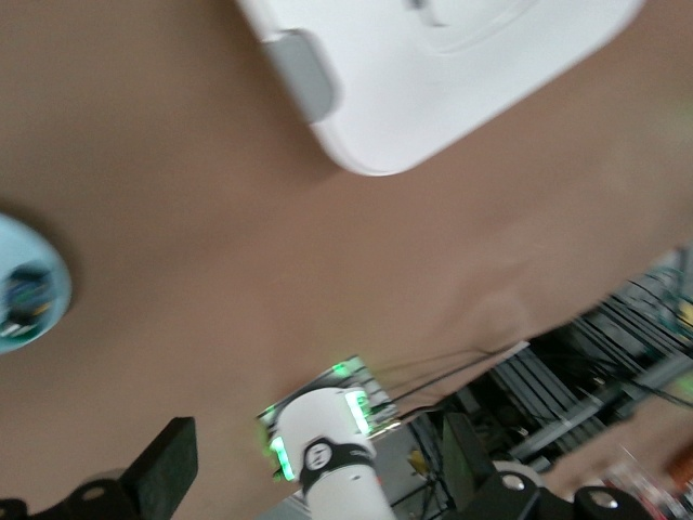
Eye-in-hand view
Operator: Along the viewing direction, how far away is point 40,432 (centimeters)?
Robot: 57.8 cm
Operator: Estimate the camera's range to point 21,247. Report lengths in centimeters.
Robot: 44.0 cm
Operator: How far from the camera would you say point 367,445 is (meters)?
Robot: 0.688 m
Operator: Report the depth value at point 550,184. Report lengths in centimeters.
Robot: 65.1 cm
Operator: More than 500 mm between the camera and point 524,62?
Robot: no
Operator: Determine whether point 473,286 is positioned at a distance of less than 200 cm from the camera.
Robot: yes
